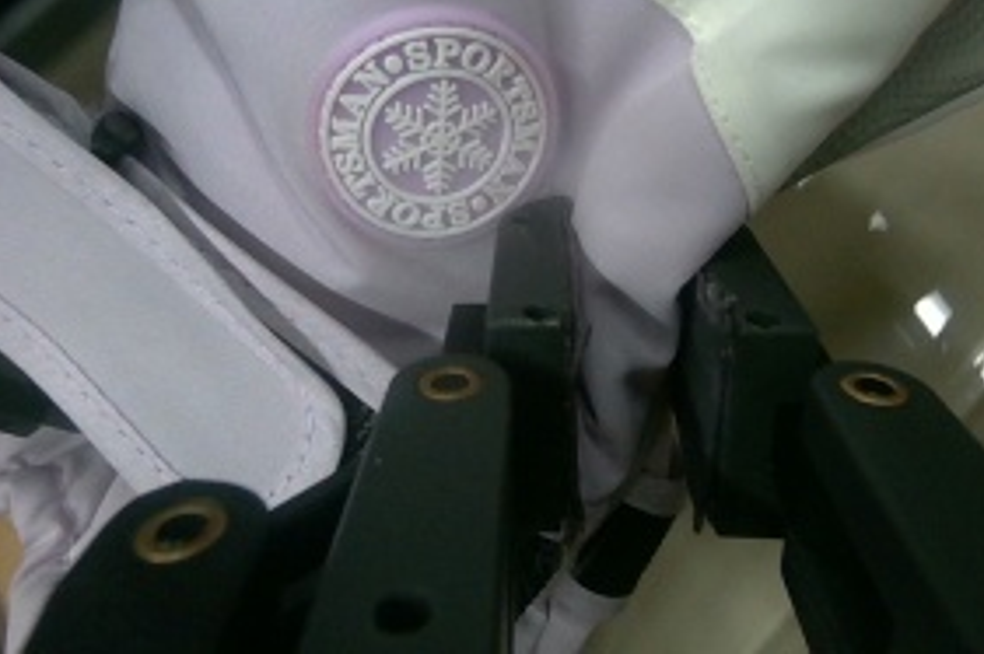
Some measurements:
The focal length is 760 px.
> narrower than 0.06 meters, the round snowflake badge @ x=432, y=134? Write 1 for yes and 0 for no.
1
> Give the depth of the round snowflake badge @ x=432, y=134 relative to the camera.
About 86 millimeters.
